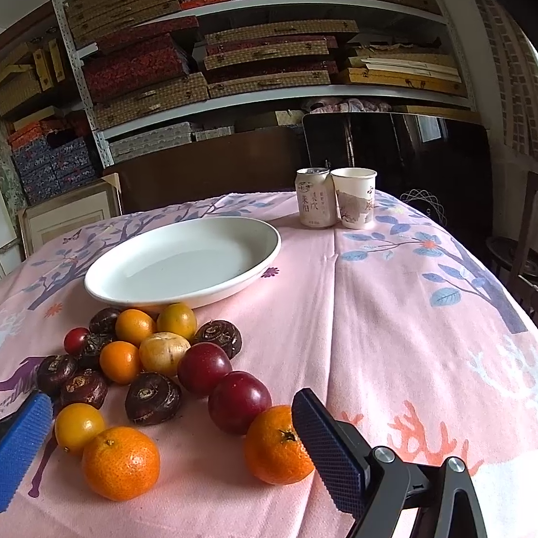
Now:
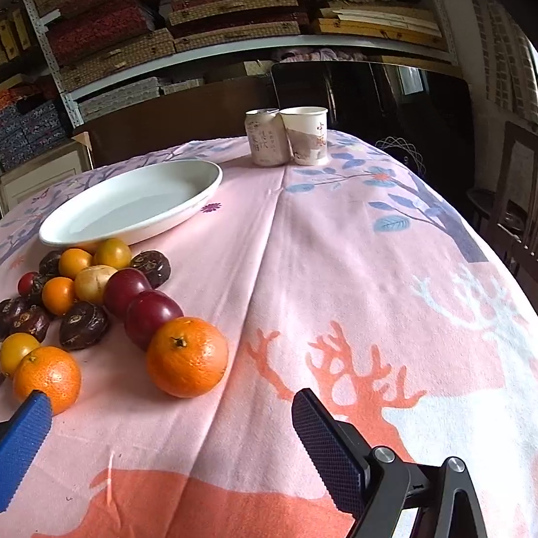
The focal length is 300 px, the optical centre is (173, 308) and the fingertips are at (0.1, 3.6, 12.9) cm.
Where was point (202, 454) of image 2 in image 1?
out of view
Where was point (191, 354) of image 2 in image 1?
[299, 447]
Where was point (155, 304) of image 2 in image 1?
[247, 388]
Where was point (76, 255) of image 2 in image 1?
[137, 317]
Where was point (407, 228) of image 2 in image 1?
[459, 301]
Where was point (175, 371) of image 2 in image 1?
[283, 464]
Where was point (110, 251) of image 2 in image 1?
[177, 317]
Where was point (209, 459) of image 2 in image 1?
out of view
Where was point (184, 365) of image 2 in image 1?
[293, 458]
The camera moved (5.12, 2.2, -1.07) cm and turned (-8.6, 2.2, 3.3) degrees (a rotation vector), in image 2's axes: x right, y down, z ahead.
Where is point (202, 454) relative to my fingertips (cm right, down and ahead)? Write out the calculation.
In image 1: out of view, so can't triangulate
Estimated depth ≈ 13.4 cm
Right of the camera ≈ 1.4 cm
Down from the camera ≈ 7.2 cm
From the fingertips = (right, down, depth) − fingertips = (1.4, 7.2, 13.4) − (0.1, 3.6, 12.9) = (1.3, 3.6, 0.5) cm
Would the fingertips close on that exact spot? no
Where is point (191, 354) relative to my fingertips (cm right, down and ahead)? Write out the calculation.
In image 1: (299, 447)
Lens distortion: too large to triangulate
Estimated depth ≈ 14.7 cm
Right of the camera = (x − centre x) × depth ÷ focal length = (191 − 173) × 14.7 ÷ 300 = 0.9 cm
Down from the camera = (y − centre y) × depth ÷ focal length = (354 − 308) × 14.7 ÷ 300 = 2.3 cm
From the fingertips = (right, down, depth) − fingertips = (0.9, 2.3, 14.7) − (0.1, 3.6, 12.9) = (0.8, -1.3, 1.8) cm
Would the fingertips close on that exact spot? no
